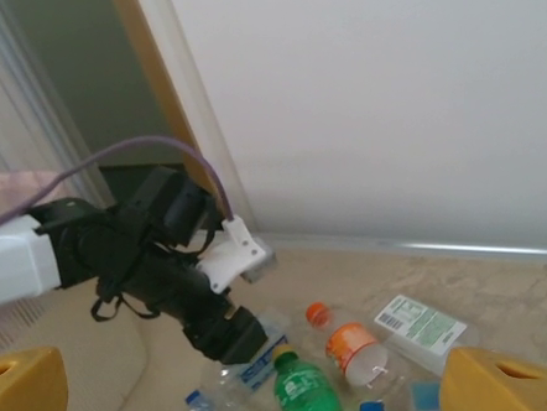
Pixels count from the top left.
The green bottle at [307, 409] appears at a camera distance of 507 millimeters.
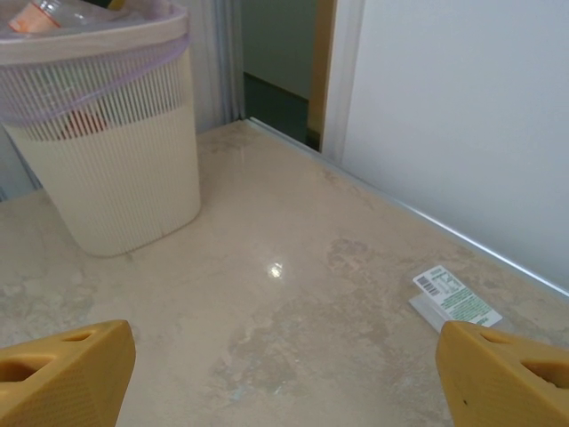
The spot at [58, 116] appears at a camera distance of 362 millimeters.
